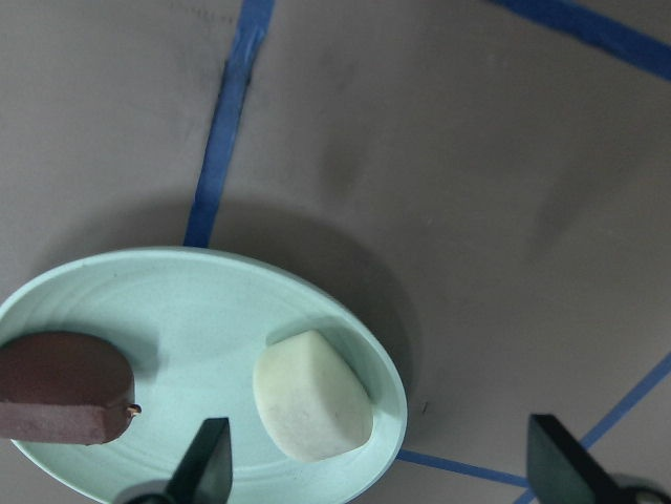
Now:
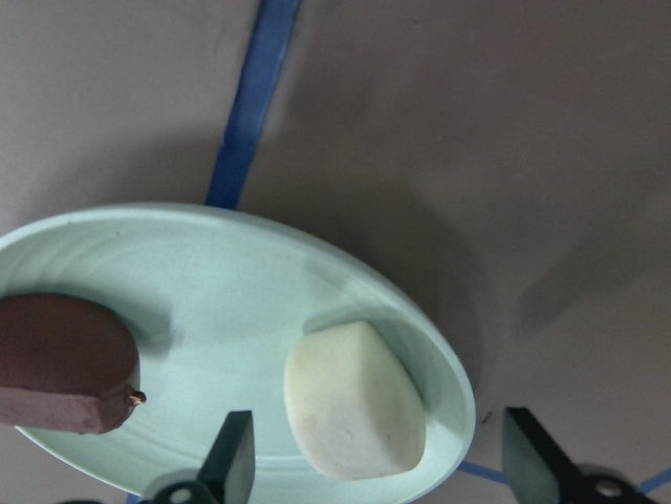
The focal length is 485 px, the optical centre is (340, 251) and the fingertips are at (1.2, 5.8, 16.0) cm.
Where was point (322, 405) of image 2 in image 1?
[283, 395]
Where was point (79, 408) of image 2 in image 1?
[87, 418]
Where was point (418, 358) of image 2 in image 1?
[359, 357]
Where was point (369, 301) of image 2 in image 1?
[316, 314]
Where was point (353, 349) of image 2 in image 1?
[305, 349]
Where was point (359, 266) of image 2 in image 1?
[304, 284]
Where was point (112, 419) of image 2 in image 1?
[114, 429]
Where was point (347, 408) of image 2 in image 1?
[302, 395]
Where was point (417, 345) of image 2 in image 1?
[357, 346]
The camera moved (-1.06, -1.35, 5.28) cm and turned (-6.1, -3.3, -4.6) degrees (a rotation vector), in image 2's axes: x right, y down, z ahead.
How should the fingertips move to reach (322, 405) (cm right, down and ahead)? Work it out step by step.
In image 1: (283, 395)
Lens distortion: small
With the camera's turn undone = (283, 395) rotated by (6.1, 3.3, 4.6) degrees = (303, 336)
Parallax in y = 336 - 405 = -69 px
Pixels from centre = 336 - 251 = 85 px
Depth = (focal length · move down - pixels from centre · move ahead) / parallax = (485 · (-1.35) - 85 · 5.28) / (-69) = (-654.75 - 448.8) / (-69) = -1103.55 / (-69) = 16.0 cm
Right of the camera = (x - centre x) · depth / focal length = (322 - 340) · 16.0 / 485 = -0.6 cm
Down from the camera = (y - centre y) · depth / focal length = (405 - 251) · 16.0 / 485 = 5.1 cm
Offset = (right, down, depth) - fingertips = (-0.6, 5.1, 16.0) - (1.2, 5.8, 16.0) = (-1.8, -0.7, 0.0) cm
Would closing now pinch that exact spot? yes
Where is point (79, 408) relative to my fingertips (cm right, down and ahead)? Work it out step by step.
In image 1: (87, 418)
Lens distortion: small
With the camera's turn undone = (87, 418) rotated by (6.1, 3.3, 4.6) degrees = (118, 340)
Parallax in y = 340 - 408 = -68 px
Pixels from centre = 340 - 251 = 89 px
Depth = (focal length · move down - pixels from centre · move ahead) / parallax = (485 · (-1.35) - 89 · 5.28) / (-68) = (-654.75 - 469.92) / (-68) = -1124.67 / (-68) = 16.5 cm
Right of the camera = (x - centre x) · depth / focal length = (79 - 340) · 16.5 / 485 = -8.9 cm
Down from the camera = (y - centre y) · depth / focal length = (408 - 251) · 16.5 / 485 = 5.3 cm
Offset = (right, down, depth) - fingertips = (-8.9, 5.3, 16.5) - (1.2, 5.8, 16.0) = (-10.1, -0.5, 0.5) cm
Would closing now pinch that exact spot? no
